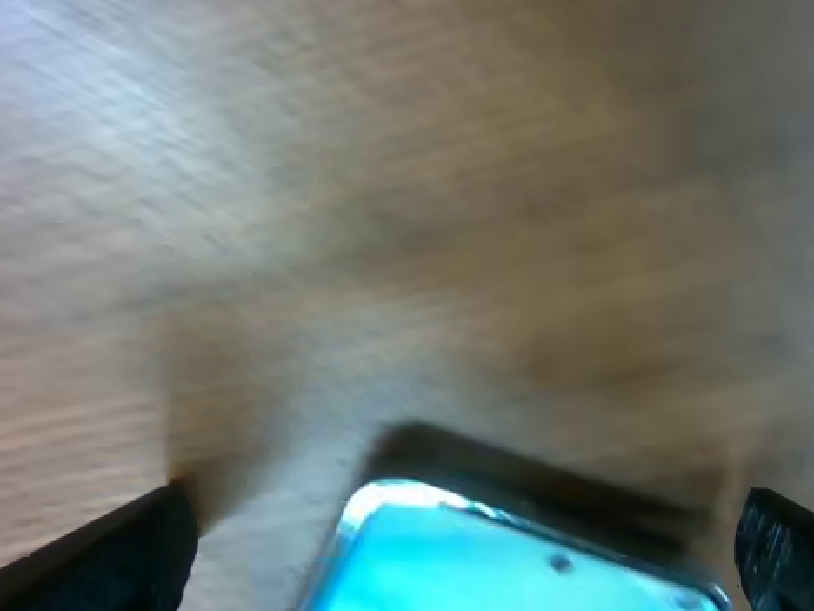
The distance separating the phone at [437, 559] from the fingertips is 13 mm.
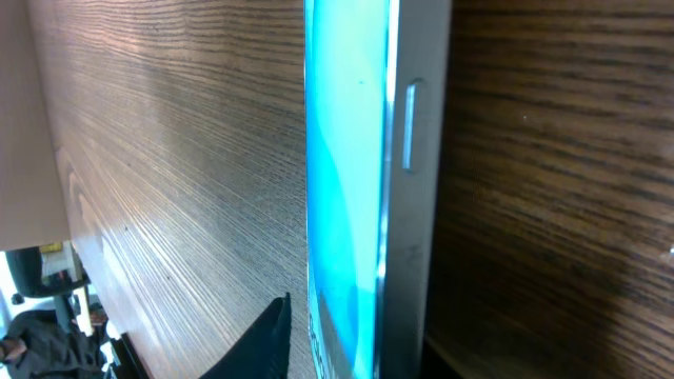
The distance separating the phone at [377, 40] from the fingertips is 70 mm.
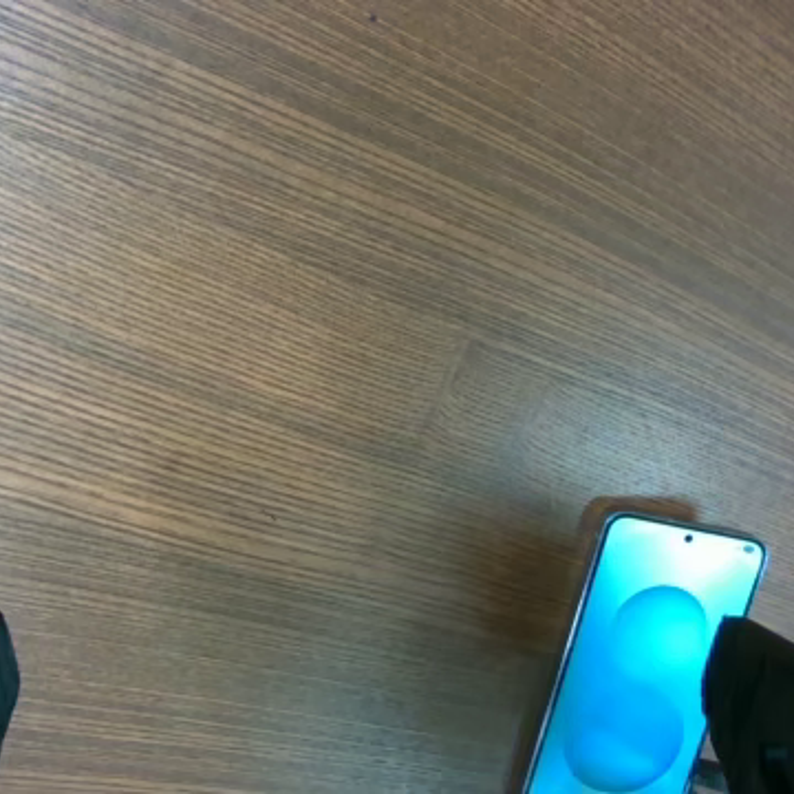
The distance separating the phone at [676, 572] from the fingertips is 237 mm.
